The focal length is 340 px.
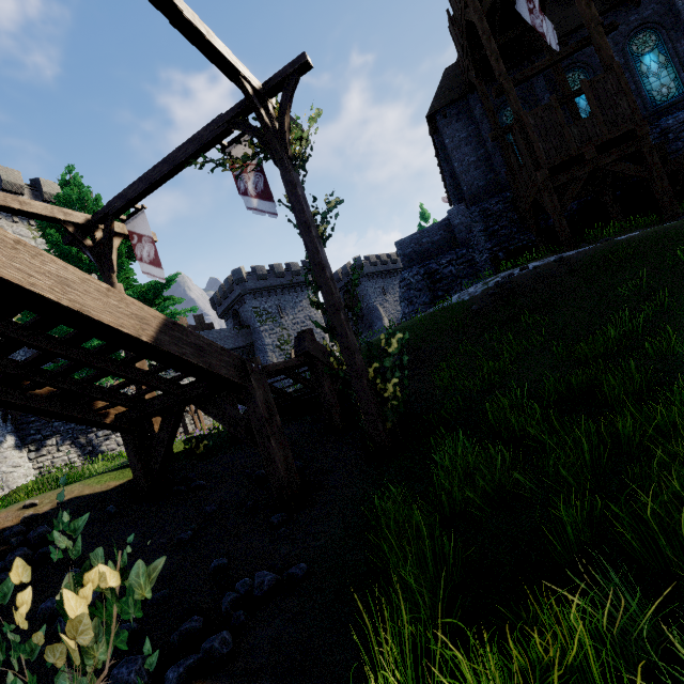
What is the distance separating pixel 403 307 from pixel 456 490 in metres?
16.3

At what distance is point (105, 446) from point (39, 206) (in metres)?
22.8

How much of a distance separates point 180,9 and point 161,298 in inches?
379

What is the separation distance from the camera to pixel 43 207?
8.00 m

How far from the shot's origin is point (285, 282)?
45.0m

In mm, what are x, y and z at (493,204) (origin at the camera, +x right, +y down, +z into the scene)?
(8250, -7492, 18656)

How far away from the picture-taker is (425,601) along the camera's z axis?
2756 mm

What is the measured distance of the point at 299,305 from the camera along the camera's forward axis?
4594 cm

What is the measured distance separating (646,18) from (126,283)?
26.2 m

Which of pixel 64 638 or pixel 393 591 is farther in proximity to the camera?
pixel 393 591

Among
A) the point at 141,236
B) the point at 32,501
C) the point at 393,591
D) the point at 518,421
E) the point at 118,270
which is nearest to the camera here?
the point at 393,591

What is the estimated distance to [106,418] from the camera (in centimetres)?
642

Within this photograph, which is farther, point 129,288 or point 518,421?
point 129,288

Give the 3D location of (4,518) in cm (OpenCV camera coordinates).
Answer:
(-609, 319, 618)

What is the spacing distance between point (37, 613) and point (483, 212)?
21291mm

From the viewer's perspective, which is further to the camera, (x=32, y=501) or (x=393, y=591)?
(x=32, y=501)

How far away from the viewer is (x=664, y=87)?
16266 mm

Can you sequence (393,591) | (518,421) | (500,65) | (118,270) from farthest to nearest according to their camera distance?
(500,65), (118,270), (518,421), (393,591)

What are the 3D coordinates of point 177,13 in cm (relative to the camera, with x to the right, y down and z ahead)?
(-236, -473, 492)

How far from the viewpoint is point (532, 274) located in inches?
399

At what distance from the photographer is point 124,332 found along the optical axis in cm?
405

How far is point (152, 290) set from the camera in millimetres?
12078

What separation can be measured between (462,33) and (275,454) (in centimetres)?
1956
